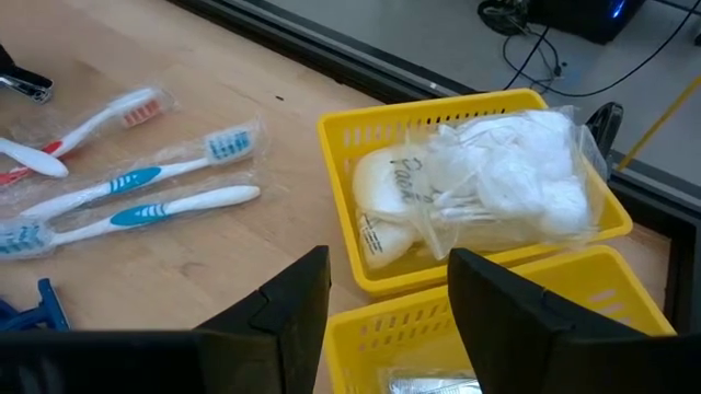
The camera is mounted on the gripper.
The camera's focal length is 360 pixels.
Operator: In three-dimensional space, how far apart are the point at (517, 230) and the point at (528, 145)? [centimeters] Answer in a sentence.
Robot: I get 4.6 cm.
Operator: So how far away from us is the point at (187, 47) in this picture? [centimeters] Answer in a sentence.
Robot: I'd estimate 33.2 cm.
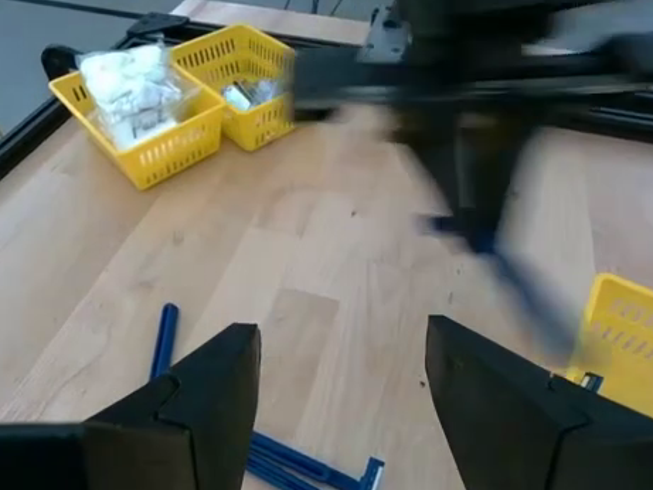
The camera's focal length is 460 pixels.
Operator: In three-dimensional space, how far apart are the point at (216, 442) and the point at (223, 132)? [centimeters] Answer in a sentence.
Robot: I get 43.8 cm.
Operator: So how far away from us is the point at (306, 174) in this picture? [centimeters] Answer in a sentence.
Robot: I'd estimate 43.8 cm.
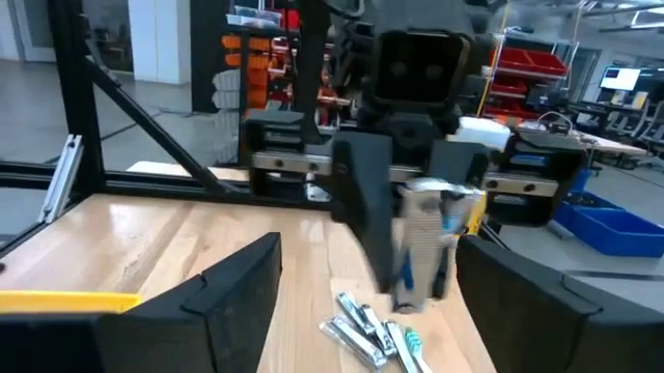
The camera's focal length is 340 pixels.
Operator: In three-dimensional space, how far apart are the point at (227, 244) and the point at (596, 188)? [centimeters] Answer in a sentence.
Robot: I get 428.8 cm.
Operator: So how far away from us is the point at (422, 259) in this picture? [centimeters] Answer in a sentence.
Robot: I'd estimate 12.8 cm.
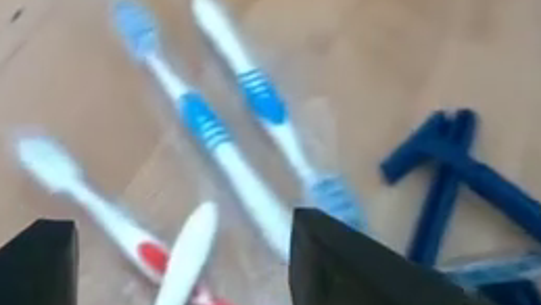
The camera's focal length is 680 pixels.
Operator: In three-dimensional space, how far apart are the point at (207, 101) and the point at (347, 49)? [centimeters] Answer in a sentence.
Robot: I get 7.5 cm.
Operator: So how far away from us is the point at (80, 280) in this picture? [centimeters] Answer in a sentence.
Robot: I'd estimate 26.3 cm.
